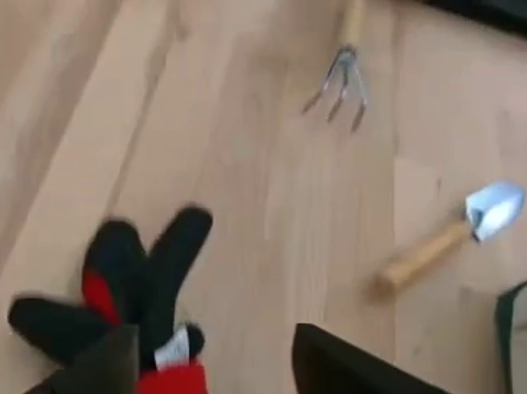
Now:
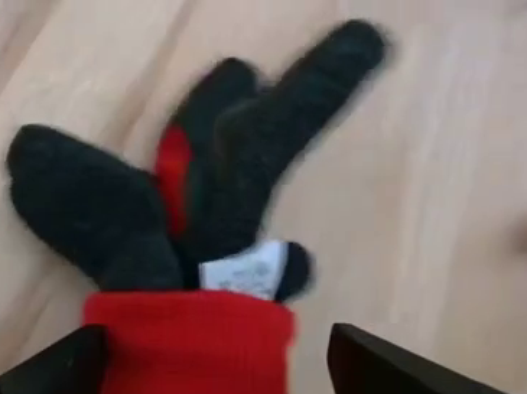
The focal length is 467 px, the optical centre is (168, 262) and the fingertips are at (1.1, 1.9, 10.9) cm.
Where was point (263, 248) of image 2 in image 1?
[178, 334]
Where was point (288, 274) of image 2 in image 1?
[191, 345]
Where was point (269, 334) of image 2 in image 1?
[193, 381]
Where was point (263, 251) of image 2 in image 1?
[178, 335]
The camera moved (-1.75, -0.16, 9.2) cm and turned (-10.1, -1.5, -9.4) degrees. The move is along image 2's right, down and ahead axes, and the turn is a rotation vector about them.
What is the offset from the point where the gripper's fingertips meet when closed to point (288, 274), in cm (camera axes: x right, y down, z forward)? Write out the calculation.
In image 1: (191, 345)
Lens distortion: small
With the camera's turn undone = (191, 345) rotated by (10.1, 1.5, 9.4) degrees = (196, 266)
Parallax in x = 196 - 288 = -92 px
Pixels from centre = 196 - 168 = 28 px
Depth = (focal length * move right - pixels from centre * move ahead) / parallax = (467 * (-1.75) - 28 * 9.2) / (-92) = (-817.25 - 257.6) / (-92) = -1074.85 / (-92) = 11.7 cm
Right of the camera = (x - centre x) * depth / focal length = (288 - 168) * 11.7 / 467 = 3.0 cm
Down from the camera = (y - centre y) * depth / focal length = (274 - 262) * 11.7 / 467 = 0.3 cm
Offset = (right, down, depth) - fingertips = (3.0, 0.3, 11.7) - (1.1, 1.9, 10.9) = (1.9, -1.6, 0.8) cm
Between the fingers? maybe
